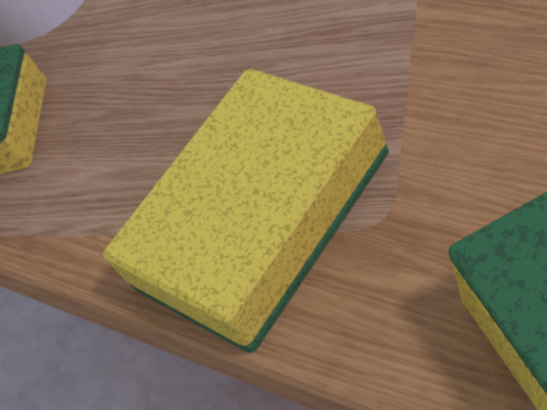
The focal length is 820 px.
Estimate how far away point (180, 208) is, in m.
0.340
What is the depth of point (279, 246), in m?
0.315
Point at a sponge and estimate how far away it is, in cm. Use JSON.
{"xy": [249, 205], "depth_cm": 33.0}
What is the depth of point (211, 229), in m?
0.329
